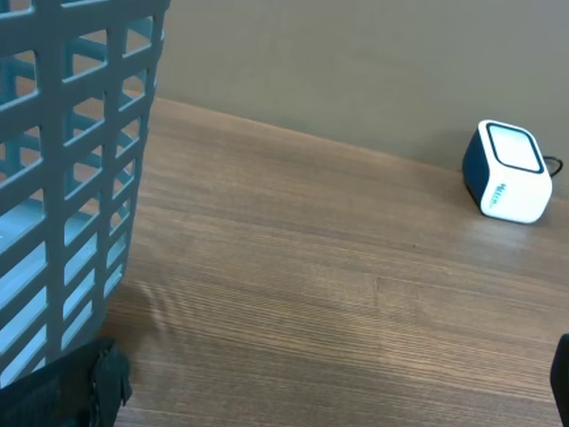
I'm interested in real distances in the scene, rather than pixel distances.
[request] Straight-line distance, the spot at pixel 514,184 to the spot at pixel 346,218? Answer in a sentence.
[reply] From the spot at pixel 514,184 to the spot at pixel 346,218 it is 222 mm.
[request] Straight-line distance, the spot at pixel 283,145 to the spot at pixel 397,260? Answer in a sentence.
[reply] From the spot at pixel 283,145 to the spot at pixel 397,260 it is 237 mm.
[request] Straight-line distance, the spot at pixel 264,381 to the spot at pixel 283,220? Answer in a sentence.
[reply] From the spot at pixel 264,381 to the spot at pixel 283,220 it is 180 mm.
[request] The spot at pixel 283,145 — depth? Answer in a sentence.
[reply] Seen from the camera, the spot at pixel 283,145 lies at a depth of 563 mm.
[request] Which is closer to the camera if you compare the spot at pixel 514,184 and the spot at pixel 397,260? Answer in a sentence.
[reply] Between the spot at pixel 514,184 and the spot at pixel 397,260, the one closer to the camera is the spot at pixel 397,260.
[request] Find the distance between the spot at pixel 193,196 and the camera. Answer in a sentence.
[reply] The spot at pixel 193,196 lies at roughly 431 mm from the camera.
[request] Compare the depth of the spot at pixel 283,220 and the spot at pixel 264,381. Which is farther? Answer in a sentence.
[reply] When the spot at pixel 283,220 and the spot at pixel 264,381 are compared by camera distance, the farther is the spot at pixel 283,220.
